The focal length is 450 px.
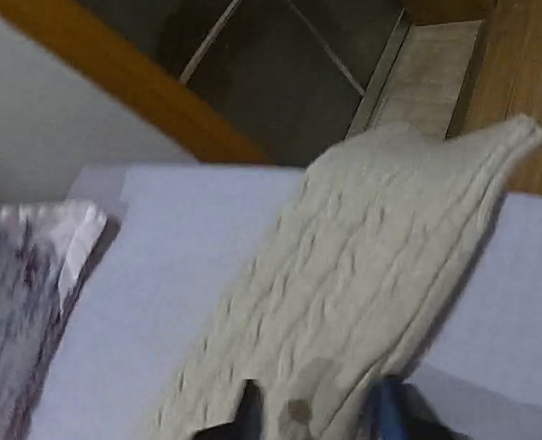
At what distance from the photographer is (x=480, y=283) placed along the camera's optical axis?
0.11 meters

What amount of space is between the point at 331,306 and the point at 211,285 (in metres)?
0.07

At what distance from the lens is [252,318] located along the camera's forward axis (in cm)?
15.6

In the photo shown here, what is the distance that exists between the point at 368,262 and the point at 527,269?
49 mm

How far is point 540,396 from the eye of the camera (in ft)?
0.29

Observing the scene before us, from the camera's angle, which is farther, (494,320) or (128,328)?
(128,328)

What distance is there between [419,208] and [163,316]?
0.13 meters

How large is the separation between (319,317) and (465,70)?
39.63 inches

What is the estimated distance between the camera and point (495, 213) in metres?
0.12

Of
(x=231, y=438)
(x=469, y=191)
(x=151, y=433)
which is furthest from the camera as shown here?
(x=151, y=433)

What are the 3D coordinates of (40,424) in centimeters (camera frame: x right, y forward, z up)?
(-16.0, 24.7, -13.1)

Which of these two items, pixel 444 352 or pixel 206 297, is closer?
pixel 444 352

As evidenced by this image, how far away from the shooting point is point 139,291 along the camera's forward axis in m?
0.23

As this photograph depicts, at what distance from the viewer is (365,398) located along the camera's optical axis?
0.372 ft

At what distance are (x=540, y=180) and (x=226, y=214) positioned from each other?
28.58 inches

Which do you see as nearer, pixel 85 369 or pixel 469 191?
pixel 469 191

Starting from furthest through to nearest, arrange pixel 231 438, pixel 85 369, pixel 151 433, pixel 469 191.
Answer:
pixel 85 369, pixel 151 433, pixel 469 191, pixel 231 438

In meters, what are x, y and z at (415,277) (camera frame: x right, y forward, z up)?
(0.041, 0.120, -0.016)

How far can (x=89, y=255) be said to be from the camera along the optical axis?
11.32 inches

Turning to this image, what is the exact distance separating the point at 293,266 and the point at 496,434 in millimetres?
88

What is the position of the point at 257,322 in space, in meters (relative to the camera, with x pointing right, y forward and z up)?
(-0.005, 0.154, -0.036)

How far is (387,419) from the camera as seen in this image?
0.310ft

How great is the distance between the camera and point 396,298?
121mm
